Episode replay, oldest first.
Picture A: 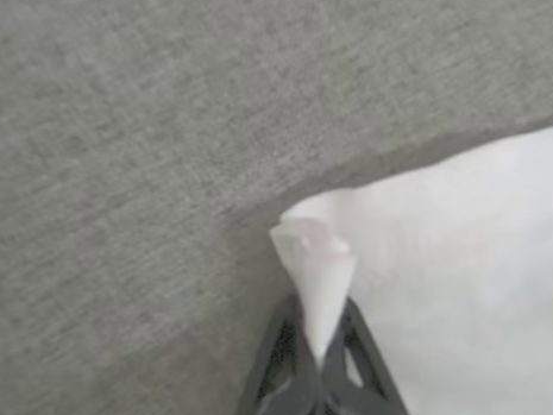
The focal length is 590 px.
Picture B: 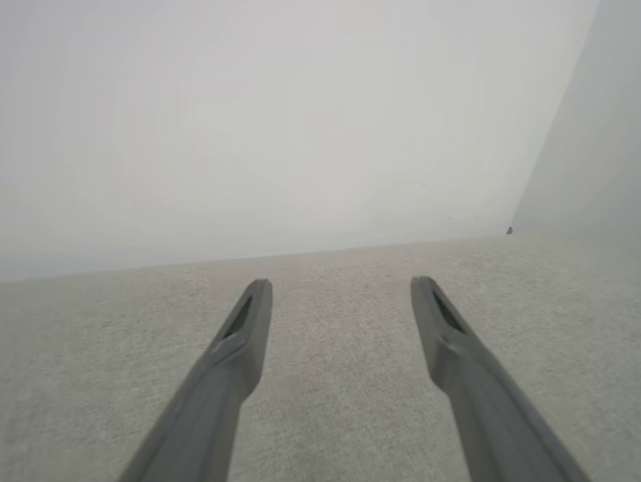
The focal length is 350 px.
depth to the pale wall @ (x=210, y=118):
39.4 cm
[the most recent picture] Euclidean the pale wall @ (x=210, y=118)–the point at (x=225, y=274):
19.1 cm
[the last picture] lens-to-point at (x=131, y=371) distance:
21.2 cm
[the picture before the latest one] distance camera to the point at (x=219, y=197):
12.0 cm
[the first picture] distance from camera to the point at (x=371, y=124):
13.1 cm
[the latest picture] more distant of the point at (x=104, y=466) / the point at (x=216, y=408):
the point at (x=104, y=466)
